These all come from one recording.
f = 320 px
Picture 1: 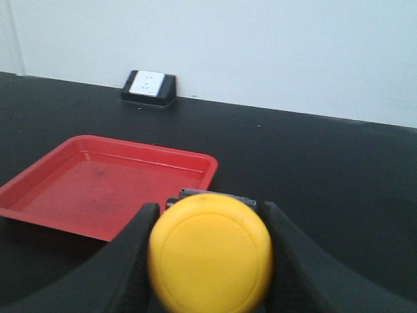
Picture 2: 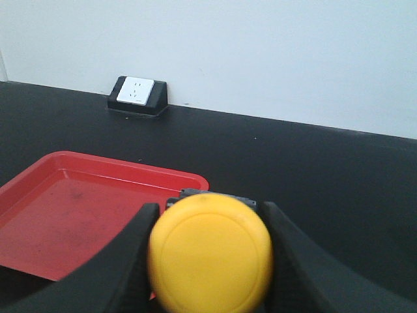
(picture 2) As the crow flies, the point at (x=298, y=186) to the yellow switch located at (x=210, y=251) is 57 cm.
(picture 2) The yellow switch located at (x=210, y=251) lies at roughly 9 cm from the camera.
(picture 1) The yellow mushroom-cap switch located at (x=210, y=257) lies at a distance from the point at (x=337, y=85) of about 89 cm.
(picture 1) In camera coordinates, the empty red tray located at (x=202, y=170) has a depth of 65 cm.
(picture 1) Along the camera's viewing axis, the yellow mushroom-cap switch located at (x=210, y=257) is 9 cm out.
